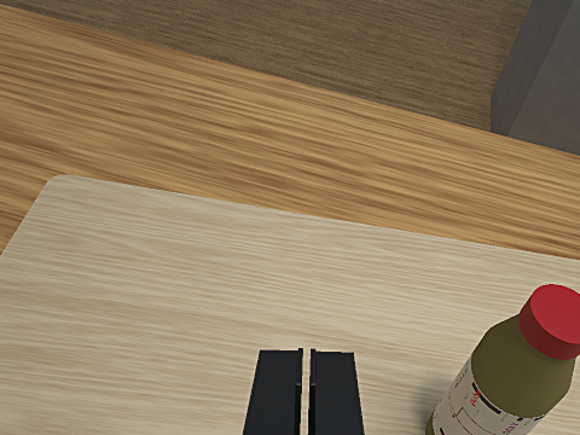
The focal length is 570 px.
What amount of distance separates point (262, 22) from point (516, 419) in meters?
1.946

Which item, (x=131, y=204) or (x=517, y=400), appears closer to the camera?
(x=517, y=400)

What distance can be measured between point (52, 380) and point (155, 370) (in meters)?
0.056

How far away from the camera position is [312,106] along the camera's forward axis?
546mm

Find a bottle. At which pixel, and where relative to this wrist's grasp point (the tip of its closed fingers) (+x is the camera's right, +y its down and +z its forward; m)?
(518,367), offset (0.097, 0.028, 0.107)

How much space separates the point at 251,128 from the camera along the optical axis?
1.678 ft

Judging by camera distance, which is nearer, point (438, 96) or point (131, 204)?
point (131, 204)

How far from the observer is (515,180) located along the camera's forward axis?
1.656 ft

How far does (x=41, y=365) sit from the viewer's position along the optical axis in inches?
13.23

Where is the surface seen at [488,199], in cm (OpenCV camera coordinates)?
(17.2, -1.5, 48.2)

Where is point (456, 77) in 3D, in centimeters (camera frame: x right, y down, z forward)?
(57.4, -48.3, 193.0)

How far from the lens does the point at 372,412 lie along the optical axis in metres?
0.336

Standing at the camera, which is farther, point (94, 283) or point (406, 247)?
point (406, 247)

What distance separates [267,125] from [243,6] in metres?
1.720

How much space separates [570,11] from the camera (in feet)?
4.049

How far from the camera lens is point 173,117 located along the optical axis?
509mm

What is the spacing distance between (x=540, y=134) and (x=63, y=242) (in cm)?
136.2

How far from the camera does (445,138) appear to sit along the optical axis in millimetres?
536
